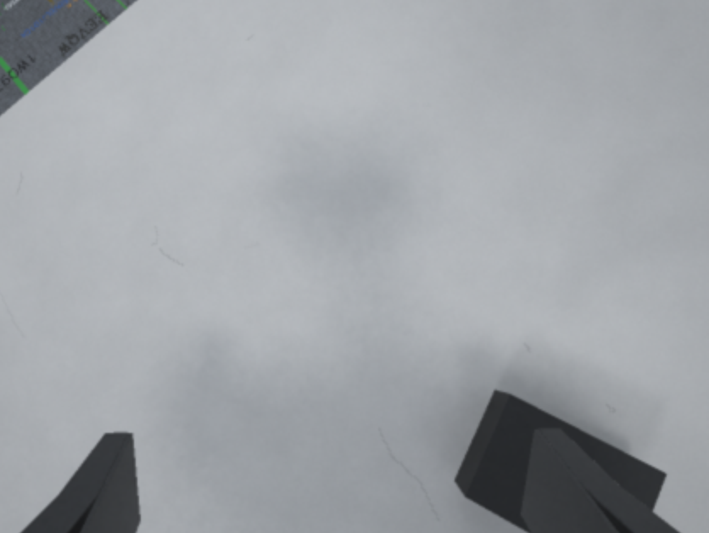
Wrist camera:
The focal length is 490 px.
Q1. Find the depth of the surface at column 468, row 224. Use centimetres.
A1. 17.8 centimetres

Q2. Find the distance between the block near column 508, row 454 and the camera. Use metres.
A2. 0.147 metres

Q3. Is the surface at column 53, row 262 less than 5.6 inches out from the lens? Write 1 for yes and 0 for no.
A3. 0

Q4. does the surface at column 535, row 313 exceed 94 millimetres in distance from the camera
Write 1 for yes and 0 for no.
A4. 1

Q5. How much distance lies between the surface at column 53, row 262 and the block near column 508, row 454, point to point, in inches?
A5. 6.7 inches

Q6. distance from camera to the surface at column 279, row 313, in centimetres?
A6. 17.4 centimetres

